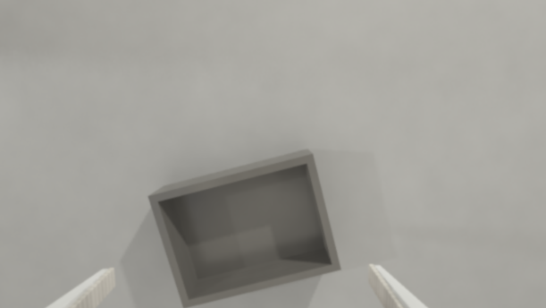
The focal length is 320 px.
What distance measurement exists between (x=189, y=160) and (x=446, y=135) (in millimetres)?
178

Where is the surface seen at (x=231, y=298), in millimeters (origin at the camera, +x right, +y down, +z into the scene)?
(-30, 106, 230)

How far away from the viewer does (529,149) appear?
218 mm

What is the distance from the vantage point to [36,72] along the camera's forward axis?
8.26 inches

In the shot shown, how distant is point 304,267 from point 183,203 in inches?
3.62

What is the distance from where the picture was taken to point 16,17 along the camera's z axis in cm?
20.6

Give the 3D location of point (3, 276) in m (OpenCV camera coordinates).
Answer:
(-0.195, 0.088, 0.227)

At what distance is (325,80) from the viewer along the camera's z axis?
0.694 ft

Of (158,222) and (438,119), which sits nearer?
(158,222)

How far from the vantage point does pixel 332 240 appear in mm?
195

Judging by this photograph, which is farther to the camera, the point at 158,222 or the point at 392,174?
the point at 392,174

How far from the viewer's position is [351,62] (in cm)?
21.0

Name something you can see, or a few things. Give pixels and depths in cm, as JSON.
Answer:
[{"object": "tray", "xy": [246, 228], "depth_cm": 22.0}]

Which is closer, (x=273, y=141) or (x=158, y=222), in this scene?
(x=158, y=222)

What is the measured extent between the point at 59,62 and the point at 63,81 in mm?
12

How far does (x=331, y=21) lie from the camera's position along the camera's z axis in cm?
20.7

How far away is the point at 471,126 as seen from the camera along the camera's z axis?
216mm

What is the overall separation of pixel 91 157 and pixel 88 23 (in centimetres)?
8.8
